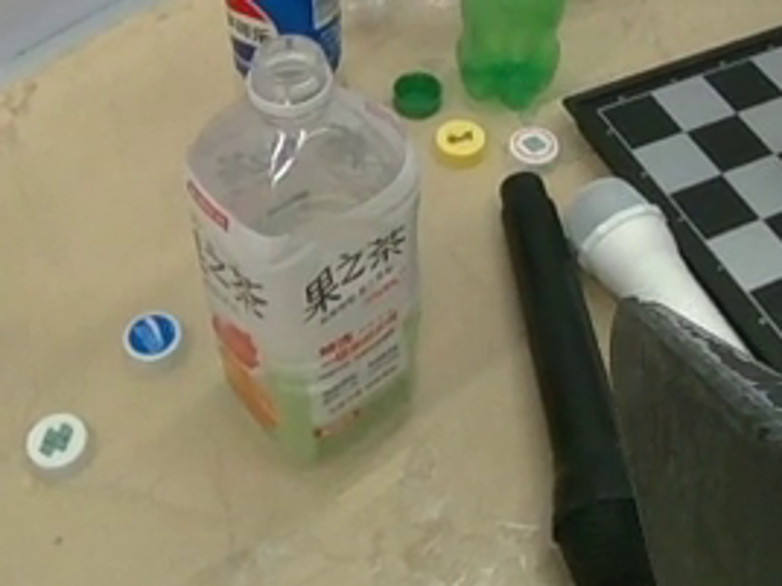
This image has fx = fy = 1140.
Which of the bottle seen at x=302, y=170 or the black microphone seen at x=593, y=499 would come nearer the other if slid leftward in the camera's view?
The black microphone.
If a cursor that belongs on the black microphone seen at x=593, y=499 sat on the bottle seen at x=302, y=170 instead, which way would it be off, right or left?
Left.
